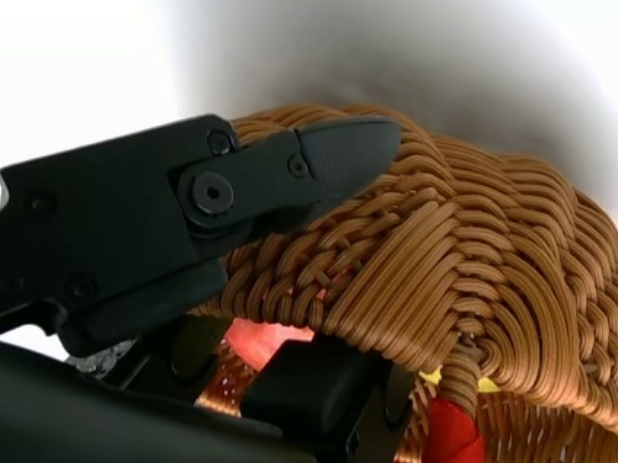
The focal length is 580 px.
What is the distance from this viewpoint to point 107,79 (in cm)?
23.3

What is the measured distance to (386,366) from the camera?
0.12 metres

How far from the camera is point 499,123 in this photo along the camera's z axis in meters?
0.22

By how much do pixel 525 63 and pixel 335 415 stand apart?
0.15 metres

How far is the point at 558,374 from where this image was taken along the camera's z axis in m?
0.13

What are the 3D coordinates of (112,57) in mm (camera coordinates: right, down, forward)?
(-74, -66, 225)

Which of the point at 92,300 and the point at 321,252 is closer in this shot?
the point at 92,300

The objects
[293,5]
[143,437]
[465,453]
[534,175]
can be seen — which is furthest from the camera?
[293,5]

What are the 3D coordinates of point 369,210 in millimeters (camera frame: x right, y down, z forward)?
(13, -4, 126)

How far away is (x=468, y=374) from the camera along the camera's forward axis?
0.404ft

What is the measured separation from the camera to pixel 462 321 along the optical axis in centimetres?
12.6

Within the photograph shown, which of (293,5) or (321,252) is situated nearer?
(321,252)

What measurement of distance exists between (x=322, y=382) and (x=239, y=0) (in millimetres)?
144

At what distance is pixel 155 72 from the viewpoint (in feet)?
0.75

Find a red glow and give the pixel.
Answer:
(261, 350)

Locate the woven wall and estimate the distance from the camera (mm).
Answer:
[506, 280], 133 mm

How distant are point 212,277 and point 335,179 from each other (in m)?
0.03

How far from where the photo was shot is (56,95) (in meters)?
0.24

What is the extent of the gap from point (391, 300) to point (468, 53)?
120mm
